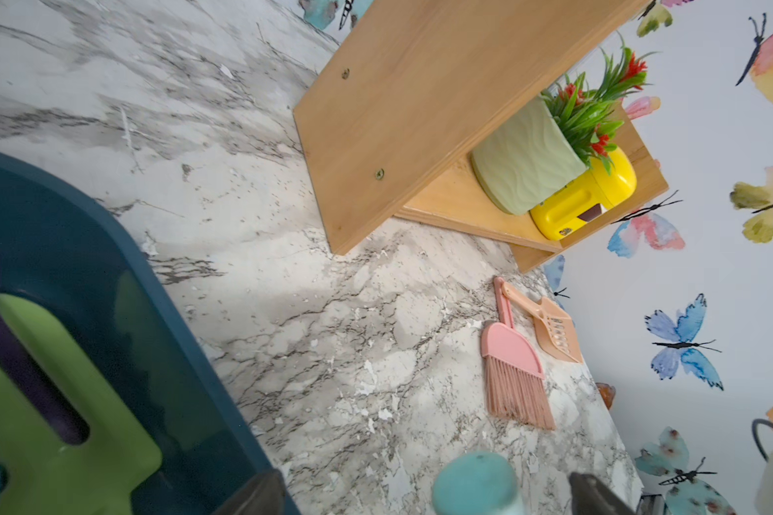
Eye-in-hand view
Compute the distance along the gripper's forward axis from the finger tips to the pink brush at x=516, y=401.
22.1 centimeters
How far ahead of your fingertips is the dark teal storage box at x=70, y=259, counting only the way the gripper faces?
6.4 centimeters
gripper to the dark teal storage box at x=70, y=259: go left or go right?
left
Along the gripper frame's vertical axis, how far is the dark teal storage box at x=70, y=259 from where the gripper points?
up: 4.2 centimeters
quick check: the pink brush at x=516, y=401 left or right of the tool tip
right
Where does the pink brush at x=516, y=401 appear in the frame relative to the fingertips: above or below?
above
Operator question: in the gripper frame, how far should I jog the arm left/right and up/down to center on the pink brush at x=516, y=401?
right: 10.3 centimeters, then down: 17.2 centimeters
